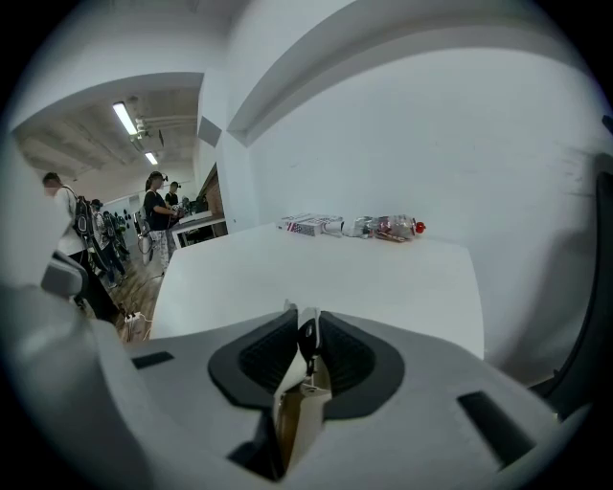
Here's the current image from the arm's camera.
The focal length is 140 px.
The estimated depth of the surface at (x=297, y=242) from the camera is 44 centimeters.
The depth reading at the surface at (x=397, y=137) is 32 centimeters.
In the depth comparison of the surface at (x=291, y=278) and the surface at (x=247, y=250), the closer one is the surface at (x=291, y=278).
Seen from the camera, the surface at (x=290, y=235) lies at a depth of 51 centimeters.
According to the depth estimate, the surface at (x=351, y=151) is 45 centimeters from the camera.
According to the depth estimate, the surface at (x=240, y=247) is 45 centimeters from the camera.
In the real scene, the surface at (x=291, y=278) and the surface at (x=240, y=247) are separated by 28 centimeters, point to point.
